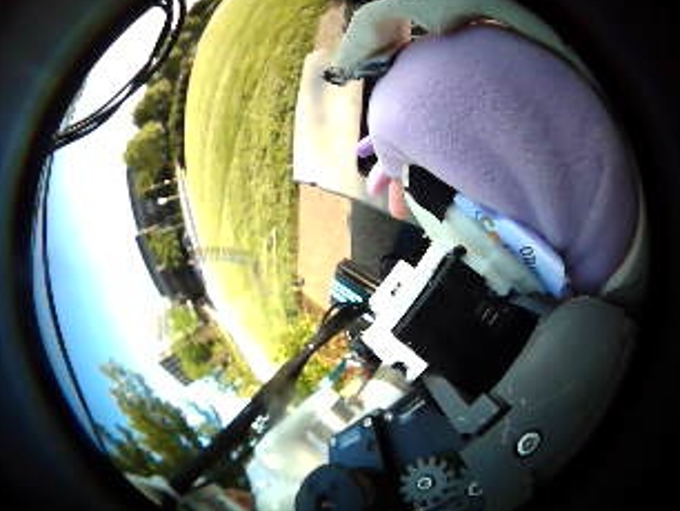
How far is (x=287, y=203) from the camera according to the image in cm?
168.4

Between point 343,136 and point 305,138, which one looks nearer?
point 343,136

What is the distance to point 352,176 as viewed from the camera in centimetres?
55.4

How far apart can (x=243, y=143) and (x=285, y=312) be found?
2845 mm

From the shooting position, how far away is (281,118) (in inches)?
50.55

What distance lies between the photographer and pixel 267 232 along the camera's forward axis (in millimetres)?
2212

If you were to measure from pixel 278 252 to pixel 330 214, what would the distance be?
1129 millimetres

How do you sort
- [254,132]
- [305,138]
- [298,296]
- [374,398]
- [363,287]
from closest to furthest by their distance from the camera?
[374,398] < [363,287] < [305,138] < [254,132] < [298,296]

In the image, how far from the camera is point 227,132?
6.850 feet

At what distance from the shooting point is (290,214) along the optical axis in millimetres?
1744

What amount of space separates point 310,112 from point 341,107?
156 millimetres

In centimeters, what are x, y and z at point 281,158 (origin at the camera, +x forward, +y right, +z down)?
(150.3, -59.9, -98.2)

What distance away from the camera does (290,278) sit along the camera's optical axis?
89.70 inches

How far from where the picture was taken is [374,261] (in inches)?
50.80

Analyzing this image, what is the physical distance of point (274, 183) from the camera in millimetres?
1723

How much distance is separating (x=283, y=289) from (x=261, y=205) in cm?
132.9

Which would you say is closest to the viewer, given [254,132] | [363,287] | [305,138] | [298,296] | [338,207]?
[363,287]

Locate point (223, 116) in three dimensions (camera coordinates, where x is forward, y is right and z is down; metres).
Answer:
(2.057, -2.146, -2.543)

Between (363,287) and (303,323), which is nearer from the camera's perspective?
(363,287)

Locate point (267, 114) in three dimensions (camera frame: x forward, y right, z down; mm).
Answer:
(1369, -781, -1525)

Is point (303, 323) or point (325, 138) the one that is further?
point (303, 323)

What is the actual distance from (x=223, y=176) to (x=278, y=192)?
2143 mm

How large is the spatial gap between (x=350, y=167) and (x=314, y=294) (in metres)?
1.74
